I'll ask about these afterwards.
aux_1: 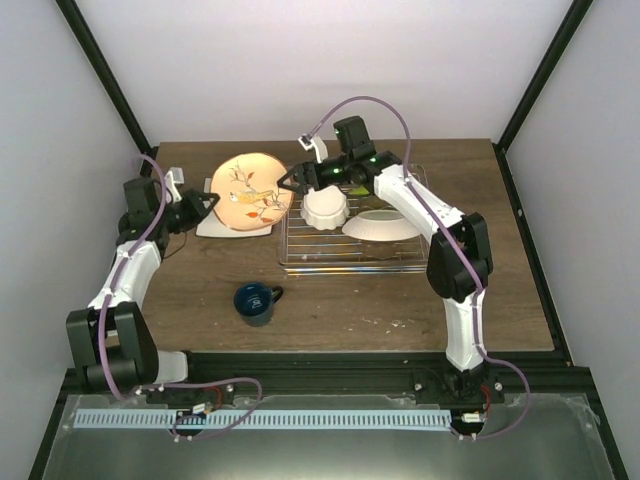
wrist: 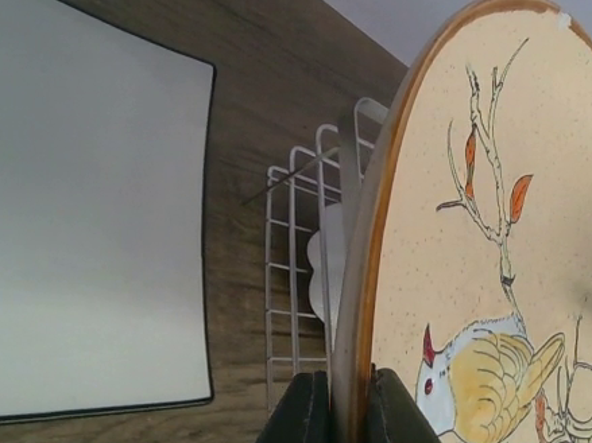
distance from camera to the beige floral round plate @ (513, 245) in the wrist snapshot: 0.154 meters
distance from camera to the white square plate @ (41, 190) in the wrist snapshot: 0.255 meters
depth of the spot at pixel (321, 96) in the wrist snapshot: 0.485 meters
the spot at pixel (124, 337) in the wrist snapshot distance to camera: 0.264 meters
